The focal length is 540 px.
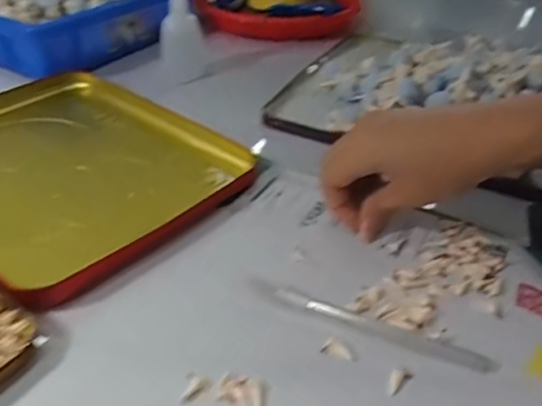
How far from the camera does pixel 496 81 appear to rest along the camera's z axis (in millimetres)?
433

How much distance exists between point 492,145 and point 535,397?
0.430 feet

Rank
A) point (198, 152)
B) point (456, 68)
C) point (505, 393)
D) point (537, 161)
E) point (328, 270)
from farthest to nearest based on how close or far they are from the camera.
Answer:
1. point (456, 68)
2. point (198, 152)
3. point (328, 270)
4. point (537, 161)
5. point (505, 393)

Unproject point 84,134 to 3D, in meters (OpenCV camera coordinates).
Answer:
(-0.155, -0.057, 0.448)

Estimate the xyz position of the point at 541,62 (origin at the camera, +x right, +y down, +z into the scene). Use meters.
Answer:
(0.214, -0.112, 0.424)

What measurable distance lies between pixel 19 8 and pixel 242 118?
0.875 feet

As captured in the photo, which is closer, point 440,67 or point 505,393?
point 505,393

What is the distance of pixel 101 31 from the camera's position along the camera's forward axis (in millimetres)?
539

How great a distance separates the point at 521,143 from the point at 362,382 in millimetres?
150

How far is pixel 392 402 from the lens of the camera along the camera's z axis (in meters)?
0.26

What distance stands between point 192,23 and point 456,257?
34.7 cm

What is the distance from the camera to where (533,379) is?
0.27 metres

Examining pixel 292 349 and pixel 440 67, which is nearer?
pixel 292 349

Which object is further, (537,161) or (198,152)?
(198,152)

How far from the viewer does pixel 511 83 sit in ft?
1.44

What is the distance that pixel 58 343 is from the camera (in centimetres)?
29.5

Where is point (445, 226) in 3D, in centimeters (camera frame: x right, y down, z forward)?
(12.0, 1.6, 36.8)

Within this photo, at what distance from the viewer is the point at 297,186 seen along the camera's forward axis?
0.40m

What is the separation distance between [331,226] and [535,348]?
0.14m

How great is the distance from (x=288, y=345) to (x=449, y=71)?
0.32 meters

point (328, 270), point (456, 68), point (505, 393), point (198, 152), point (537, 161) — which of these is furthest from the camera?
point (456, 68)

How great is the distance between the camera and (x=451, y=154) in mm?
319

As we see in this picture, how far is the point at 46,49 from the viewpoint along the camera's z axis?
53.7 centimetres
